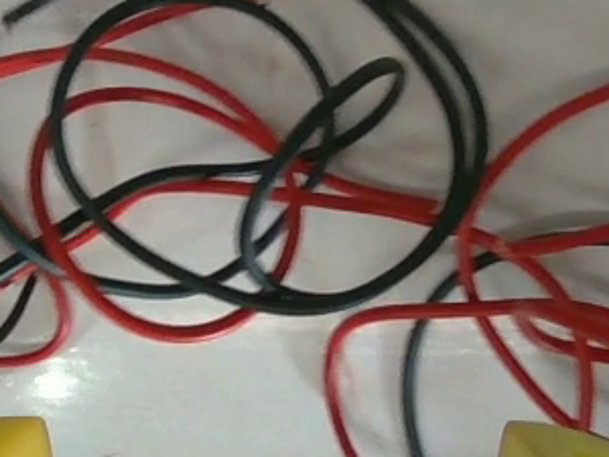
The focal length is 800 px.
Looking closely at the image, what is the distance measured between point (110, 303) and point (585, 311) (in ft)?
0.375

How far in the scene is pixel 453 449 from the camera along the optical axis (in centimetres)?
19.7

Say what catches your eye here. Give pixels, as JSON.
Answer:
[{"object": "black cable", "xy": [451, 63]}]

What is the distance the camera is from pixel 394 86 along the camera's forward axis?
6.82 inches

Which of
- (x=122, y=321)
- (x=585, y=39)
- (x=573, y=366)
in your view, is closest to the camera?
(x=585, y=39)

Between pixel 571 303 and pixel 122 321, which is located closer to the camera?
pixel 571 303

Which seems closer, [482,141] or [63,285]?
[482,141]

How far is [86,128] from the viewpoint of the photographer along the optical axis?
201 mm

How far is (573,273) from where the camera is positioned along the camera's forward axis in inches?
6.92

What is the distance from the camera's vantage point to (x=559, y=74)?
16.4 centimetres

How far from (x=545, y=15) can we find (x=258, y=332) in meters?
0.101

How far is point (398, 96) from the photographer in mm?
175

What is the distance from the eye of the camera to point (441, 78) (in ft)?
0.556

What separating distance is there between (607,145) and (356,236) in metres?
0.058

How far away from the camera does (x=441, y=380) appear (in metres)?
0.193

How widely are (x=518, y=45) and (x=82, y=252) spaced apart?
123mm

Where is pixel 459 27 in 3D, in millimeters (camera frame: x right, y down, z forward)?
(33, -42, 167)

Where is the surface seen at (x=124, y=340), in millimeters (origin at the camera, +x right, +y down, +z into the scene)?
(-49, 30, 217)
